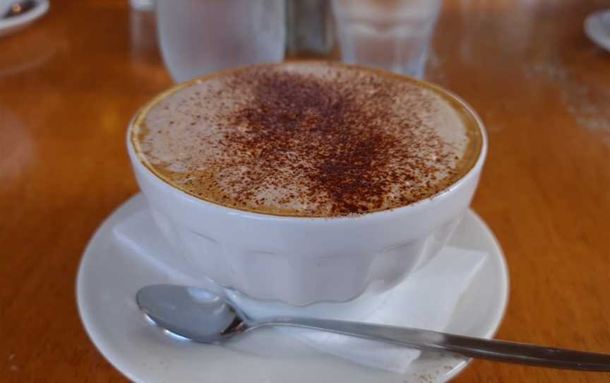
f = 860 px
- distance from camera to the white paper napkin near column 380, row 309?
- 30.4 cm
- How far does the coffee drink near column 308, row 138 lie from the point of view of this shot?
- 30.8 cm
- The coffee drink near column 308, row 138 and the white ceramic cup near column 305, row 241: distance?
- 5.6 cm
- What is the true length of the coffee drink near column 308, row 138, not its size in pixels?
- 12.5 cm
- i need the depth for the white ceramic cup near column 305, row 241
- 26.4 cm
